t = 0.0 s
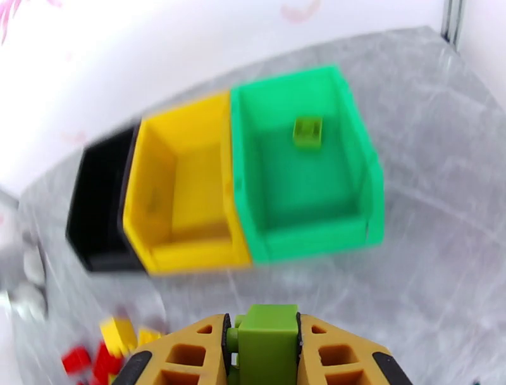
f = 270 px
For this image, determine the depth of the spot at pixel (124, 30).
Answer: Roughly 29.5 cm.
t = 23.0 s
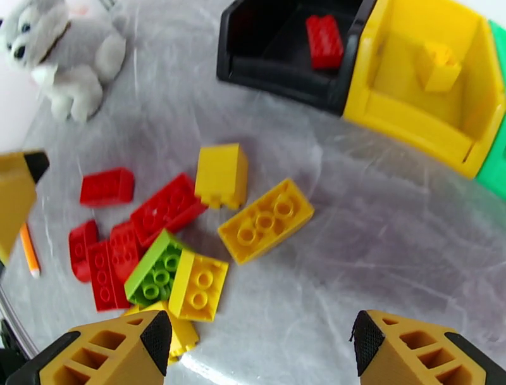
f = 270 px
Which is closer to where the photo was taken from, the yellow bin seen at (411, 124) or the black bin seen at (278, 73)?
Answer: Should be the yellow bin.
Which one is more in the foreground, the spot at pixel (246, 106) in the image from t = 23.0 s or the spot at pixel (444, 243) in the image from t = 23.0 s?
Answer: The nearer one is the spot at pixel (444, 243) in the image from t = 23.0 s.
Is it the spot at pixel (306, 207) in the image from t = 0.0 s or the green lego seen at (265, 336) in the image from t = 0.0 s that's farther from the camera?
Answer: The spot at pixel (306, 207) in the image from t = 0.0 s, by depth.
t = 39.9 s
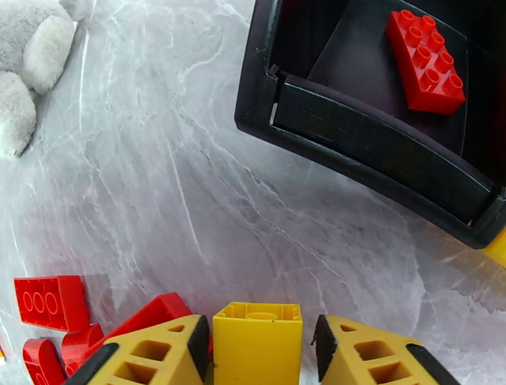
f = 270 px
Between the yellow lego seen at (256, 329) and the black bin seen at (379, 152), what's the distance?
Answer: Roughly 7.4 cm.
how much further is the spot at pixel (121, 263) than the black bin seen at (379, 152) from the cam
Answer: Close to 4.2 cm.
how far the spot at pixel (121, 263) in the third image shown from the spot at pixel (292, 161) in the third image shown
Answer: The distance is about 10.5 cm.
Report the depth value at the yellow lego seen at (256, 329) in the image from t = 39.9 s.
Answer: 8.3 cm or so.
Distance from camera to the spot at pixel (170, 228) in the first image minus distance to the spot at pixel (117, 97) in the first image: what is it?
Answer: Roughly -9.1 cm.
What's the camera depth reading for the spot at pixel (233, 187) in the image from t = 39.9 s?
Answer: About 12.8 cm.
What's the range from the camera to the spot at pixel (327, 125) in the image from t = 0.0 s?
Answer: I'd estimate 30.7 cm.
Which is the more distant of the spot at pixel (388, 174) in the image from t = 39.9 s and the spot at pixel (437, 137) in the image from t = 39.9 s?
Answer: It's the spot at pixel (437, 137) in the image from t = 39.9 s.
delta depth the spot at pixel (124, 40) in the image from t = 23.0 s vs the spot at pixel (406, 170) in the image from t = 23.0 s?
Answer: Around 11.9 cm, I think.
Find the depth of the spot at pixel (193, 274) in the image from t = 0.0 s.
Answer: 28.6 cm.
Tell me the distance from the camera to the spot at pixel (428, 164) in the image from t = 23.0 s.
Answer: About 19.3 cm from the camera.
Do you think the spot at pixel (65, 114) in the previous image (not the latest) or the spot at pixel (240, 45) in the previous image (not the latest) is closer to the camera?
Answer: The spot at pixel (240, 45) in the previous image (not the latest) is the nearer one.
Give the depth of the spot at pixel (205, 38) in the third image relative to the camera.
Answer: Maybe 15.1 cm.
